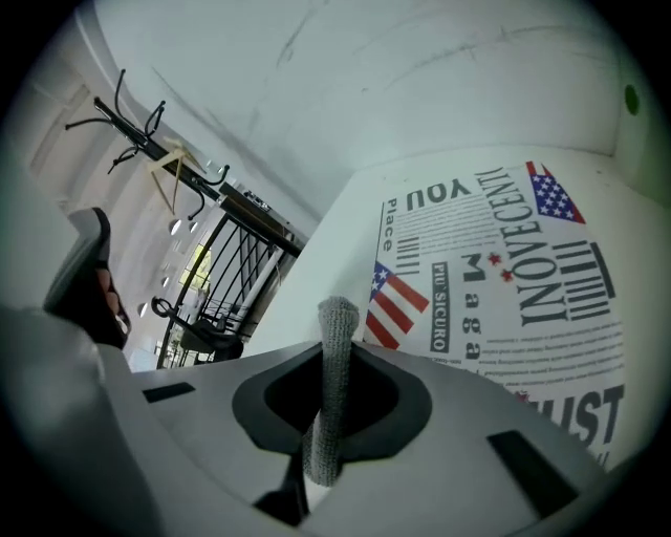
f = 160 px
Input: how far the grey knitted cloth near [330, 390] from the spot at [341, 358]
Roughly is fine. Reply in plain English.
Output: About 22 millimetres, straight-line.
Input: Which is nearer to the camera, would you say: the spot at [371, 321] or the grey knitted cloth near [330, 390]? Reply in plain English.
Output: The grey knitted cloth near [330, 390], by the look of it.
Input: Distance from camera: which is greater, the spot at [404, 172] or the spot at [479, 267]? Reply in plain English.
Output: the spot at [404, 172]
Input: What's the as-the-crow-flies distance from the spot at [437, 308] to the spot at [324, 267]? Roughly is fine. Reply in plain English.
Output: ~176 millimetres
